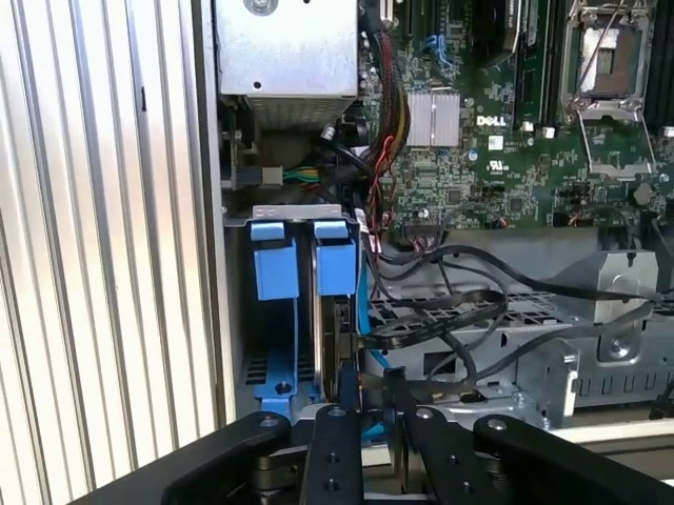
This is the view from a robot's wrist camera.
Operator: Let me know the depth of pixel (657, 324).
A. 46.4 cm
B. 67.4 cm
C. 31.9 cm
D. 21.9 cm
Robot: C
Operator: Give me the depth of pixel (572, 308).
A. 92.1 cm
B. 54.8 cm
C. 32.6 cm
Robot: C
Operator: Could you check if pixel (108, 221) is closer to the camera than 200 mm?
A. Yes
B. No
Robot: B
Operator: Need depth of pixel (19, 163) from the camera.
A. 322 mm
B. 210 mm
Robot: A
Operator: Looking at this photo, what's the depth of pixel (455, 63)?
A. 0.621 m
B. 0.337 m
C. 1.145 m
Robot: B
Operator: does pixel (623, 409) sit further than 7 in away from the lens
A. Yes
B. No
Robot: A
